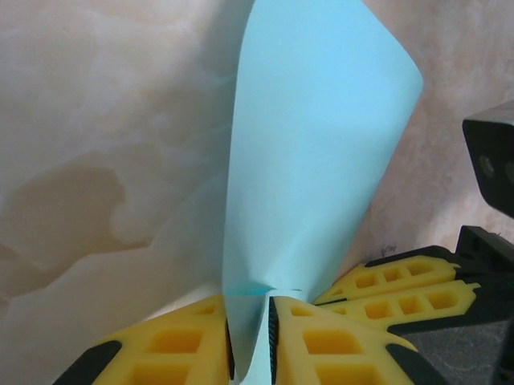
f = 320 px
> Please report the up or down distance, in the wrist camera image, between the gripper's pointing line and the thin turquoise paper sheet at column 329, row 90.
Up by 0.056m
> In this wrist-cam shot, is the thin turquoise paper sheet on the left or the right side of the fingers?
Right
> remaining TCP advance to the thin turquoise paper sheet?
0.054m
